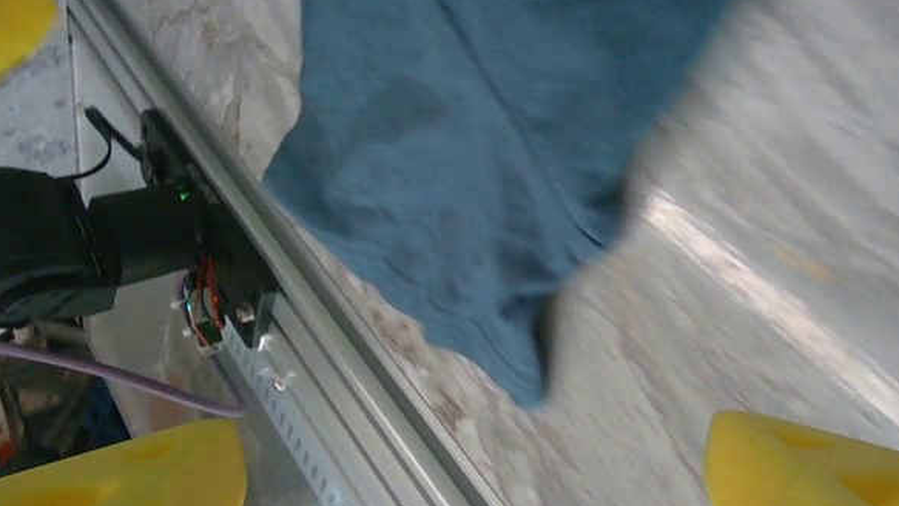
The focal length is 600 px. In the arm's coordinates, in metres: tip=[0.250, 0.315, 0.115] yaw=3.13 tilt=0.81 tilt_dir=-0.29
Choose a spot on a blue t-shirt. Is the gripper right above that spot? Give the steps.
Blue t-shirt: at (497, 77)
Where the gripper would land: (738, 280)
Offset right in the image ≈ -0.072 m
Offset up in the image ≈ 0.054 m
Image right, in the arm's axes = (cos(yaw), sin(yaw)) = (cos(3.13), sin(3.13)) = (-1.000, 0.012)
Image up, in the arm's axes = (-sin(yaw), cos(yaw)) = (-0.012, -1.000)
Move = offset right * image right + offset up * image up = -0.072 * (-1.000, 0.012) + 0.054 * (-0.012, -1.000) = (0.071, -0.055) m
Goal = tip + move = (0.250, 0.315) + (0.071, -0.055) = (0.321, 0.260) m
Length of the move = sqrt(0.071^2 + (-0.055)^2) = 0.090 m
Lined up (within 0.02 m)? 0.090 >= 0.02, so no
